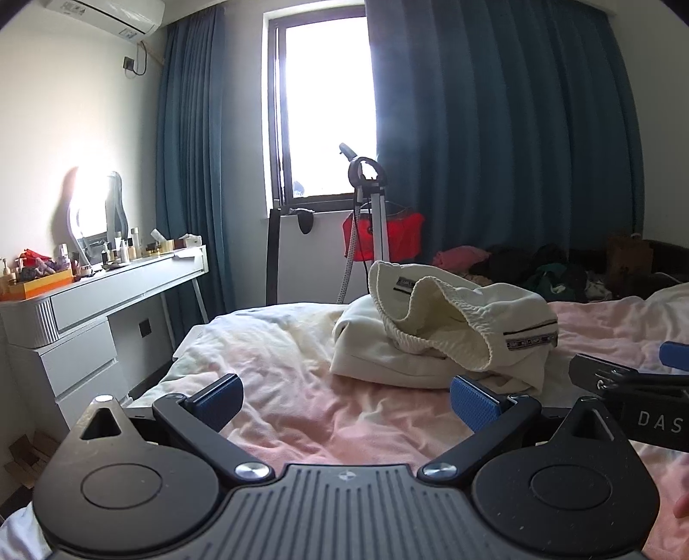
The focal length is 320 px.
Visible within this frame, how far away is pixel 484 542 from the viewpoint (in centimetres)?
3.8

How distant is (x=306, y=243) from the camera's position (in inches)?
69.63

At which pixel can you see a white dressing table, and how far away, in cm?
(108, 293), 97.4 cm

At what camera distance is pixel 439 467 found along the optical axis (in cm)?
6.3

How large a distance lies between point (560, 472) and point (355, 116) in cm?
192.9

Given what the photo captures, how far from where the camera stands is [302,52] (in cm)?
157.3

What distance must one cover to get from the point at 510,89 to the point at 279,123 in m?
1.37

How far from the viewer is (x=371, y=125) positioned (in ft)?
5.07

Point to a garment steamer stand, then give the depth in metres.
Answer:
[379,216], 1.143 metres

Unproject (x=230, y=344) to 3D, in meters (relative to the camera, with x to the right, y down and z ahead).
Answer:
(-0.204, 0.078, 0.525)

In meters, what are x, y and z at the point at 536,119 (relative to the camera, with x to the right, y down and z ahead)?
(1.039, -0.999, 1.351)

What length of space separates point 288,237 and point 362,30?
1.41 meters

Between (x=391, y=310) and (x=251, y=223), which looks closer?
(x=391, y=310)

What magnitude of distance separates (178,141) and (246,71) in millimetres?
612

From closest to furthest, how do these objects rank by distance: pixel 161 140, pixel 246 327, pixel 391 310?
pixel 391 310
pixel 246 327
pixel 161 140

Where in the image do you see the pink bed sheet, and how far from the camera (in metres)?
[302, 388], 0.426 metres

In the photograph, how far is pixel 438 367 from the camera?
0.41m

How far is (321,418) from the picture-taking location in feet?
1.21

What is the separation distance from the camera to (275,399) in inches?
15.60

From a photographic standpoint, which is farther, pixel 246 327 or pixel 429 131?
pixel 429 131
